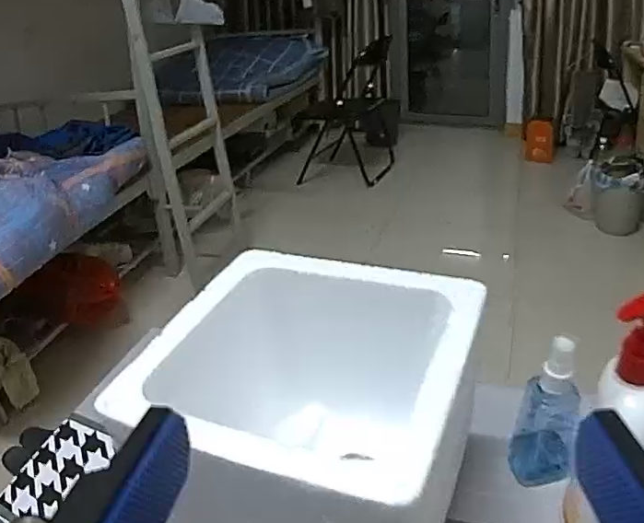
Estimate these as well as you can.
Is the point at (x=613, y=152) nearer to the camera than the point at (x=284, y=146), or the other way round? the point at (x=613, y=152)
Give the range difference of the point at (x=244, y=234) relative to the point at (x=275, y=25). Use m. about -1.34 metres
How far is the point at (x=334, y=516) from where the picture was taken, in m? about 0.23 metres
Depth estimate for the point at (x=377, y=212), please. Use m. about 2.63 metres
